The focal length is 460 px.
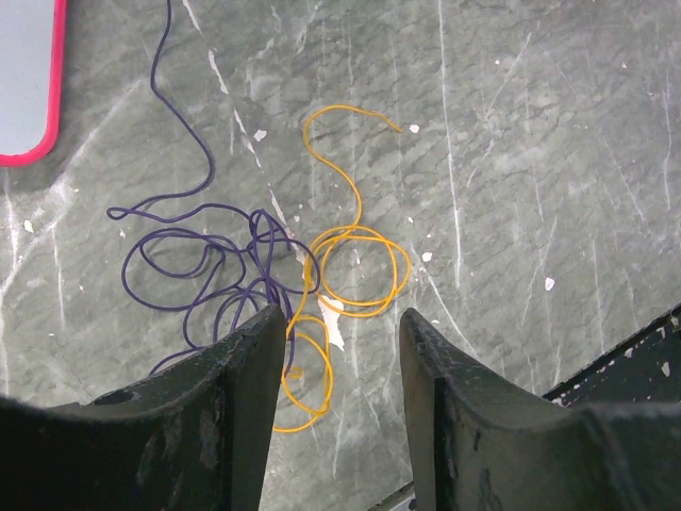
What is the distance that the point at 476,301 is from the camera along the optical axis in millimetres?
335

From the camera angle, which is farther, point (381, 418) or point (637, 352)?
point (637, 352)

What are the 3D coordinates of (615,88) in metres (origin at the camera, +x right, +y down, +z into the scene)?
(0.243, -0.147, 0.393)

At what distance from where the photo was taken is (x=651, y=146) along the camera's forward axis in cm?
39.7

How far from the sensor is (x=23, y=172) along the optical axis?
0.27 metres

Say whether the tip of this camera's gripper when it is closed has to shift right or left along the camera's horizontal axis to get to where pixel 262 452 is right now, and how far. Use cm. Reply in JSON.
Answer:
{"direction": "left", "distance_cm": 2.2}

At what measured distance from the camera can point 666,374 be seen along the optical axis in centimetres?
37.4

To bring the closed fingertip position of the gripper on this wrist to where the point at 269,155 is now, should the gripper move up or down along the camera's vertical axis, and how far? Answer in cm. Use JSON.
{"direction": "up", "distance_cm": 8.4}

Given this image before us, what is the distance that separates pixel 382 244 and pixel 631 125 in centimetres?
26.3

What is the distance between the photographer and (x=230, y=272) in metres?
0.29

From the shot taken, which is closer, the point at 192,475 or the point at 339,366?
the point at 192,475

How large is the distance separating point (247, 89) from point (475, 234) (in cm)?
19.1

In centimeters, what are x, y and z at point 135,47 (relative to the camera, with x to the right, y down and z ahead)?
(-12.8, -13.0, 29.2)

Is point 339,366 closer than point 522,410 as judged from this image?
No

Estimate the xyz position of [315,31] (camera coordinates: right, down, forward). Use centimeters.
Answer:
(-1.7, -15.8, 32.5)

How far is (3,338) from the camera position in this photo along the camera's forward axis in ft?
0.84

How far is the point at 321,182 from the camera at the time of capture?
1.031 feet

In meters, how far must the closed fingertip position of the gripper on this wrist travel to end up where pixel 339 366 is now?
0.16

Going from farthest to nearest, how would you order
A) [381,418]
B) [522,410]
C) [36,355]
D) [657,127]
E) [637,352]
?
[657,127] → [637,352] → [381,418] → [36,355] → [522,410]

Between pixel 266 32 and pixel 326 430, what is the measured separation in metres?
0.27

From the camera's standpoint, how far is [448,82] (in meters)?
0.35

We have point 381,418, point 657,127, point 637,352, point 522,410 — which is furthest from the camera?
point 657,127

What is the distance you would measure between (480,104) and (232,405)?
1.066 ft

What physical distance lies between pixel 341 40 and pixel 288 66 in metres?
0.04

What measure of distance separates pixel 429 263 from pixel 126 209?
0.660ft

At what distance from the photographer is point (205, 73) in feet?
0.99

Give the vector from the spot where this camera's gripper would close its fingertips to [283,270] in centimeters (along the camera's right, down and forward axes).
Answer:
(-3.7, -0.8, 15.2)
